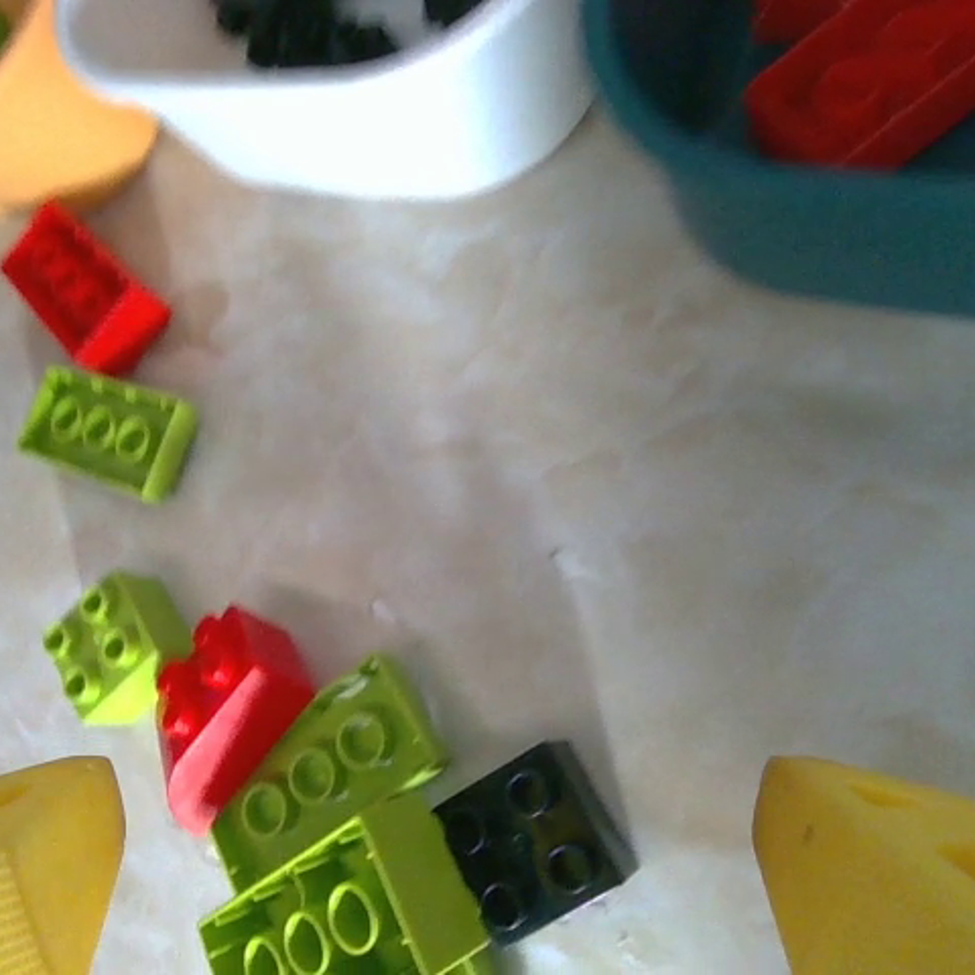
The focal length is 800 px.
What about the white bin at (449, 116), within 95mm of the jaw tips? no
From the wrist cam's point of view, where is the orange-yellow bin at (25, 137) relative to the gripper's aim, horizontally and vertically in mm? left: 132mm, then up: 66mm
What about the lime green brick at (360, 746), within 210mm of the jaw tips? yes
I need to point straight at the red two-by-two brick at (76, 285). How much left/right, how much up/down in mm? left: 119mm, then up: 21mm
